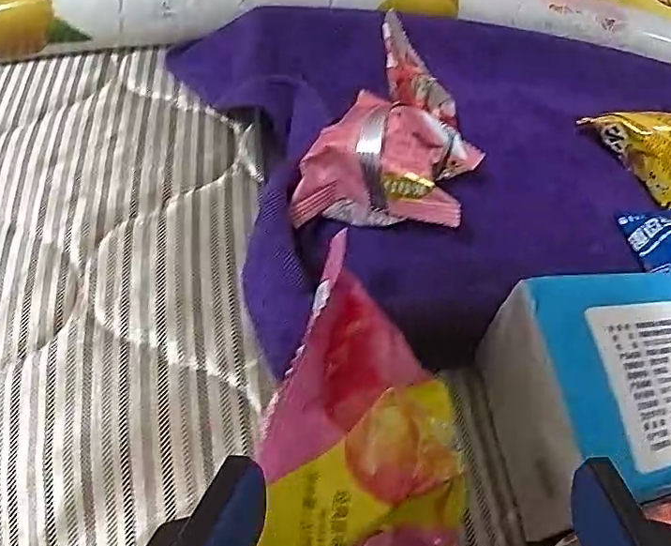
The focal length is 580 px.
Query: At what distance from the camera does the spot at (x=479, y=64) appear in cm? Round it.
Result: 35
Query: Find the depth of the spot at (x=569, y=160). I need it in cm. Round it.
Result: 33
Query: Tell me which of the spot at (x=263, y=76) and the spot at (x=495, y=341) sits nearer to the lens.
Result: spot at (x=495, y=341)
